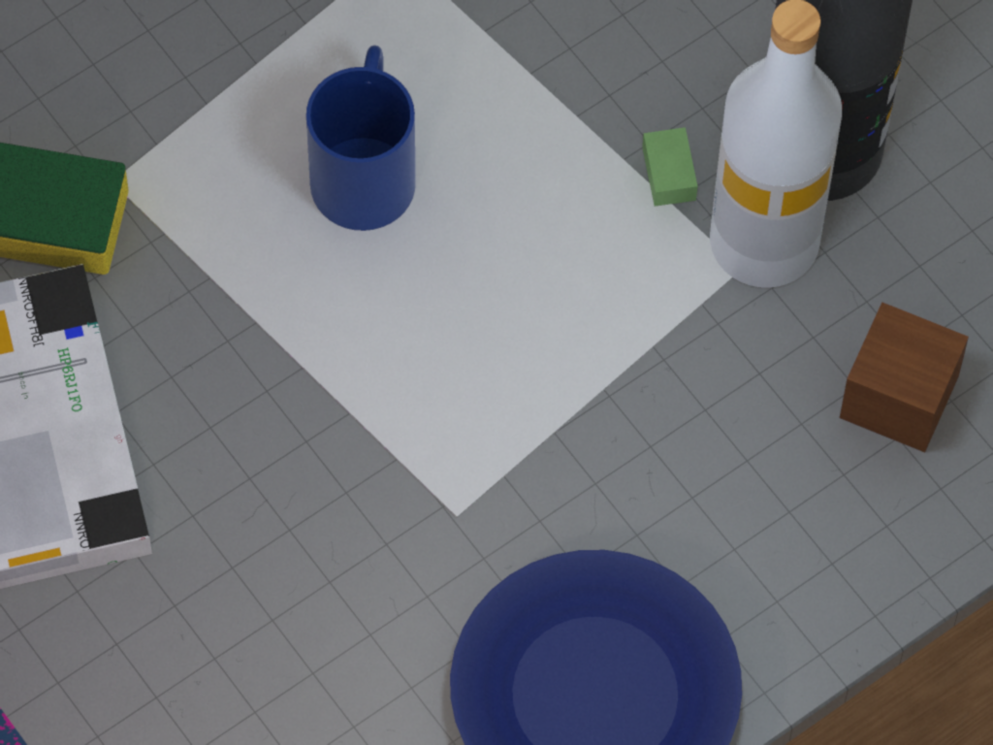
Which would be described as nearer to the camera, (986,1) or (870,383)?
(870,383)

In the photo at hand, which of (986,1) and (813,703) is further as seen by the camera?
(986,1)

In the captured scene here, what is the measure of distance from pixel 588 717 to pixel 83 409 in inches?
15.58

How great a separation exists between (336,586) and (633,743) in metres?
0.225

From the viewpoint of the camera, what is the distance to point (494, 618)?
292.0cm

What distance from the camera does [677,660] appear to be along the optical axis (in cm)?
292.0

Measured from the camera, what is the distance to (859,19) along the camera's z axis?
112.44 inches

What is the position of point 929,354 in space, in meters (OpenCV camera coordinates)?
(0.288, -0.012, 2.954)

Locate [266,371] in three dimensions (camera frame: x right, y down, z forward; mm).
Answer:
(-156, -1, 3013)

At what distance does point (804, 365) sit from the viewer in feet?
9.905

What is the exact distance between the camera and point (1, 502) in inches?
115.61

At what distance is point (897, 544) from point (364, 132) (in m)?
0.469

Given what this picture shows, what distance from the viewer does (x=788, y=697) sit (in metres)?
2.916

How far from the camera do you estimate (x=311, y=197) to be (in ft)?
10.061

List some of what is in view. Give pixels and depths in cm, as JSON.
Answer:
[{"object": "mug", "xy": [362, 145], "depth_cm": 308.0}]

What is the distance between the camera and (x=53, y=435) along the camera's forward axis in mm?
2958

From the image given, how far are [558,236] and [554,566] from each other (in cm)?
25.3
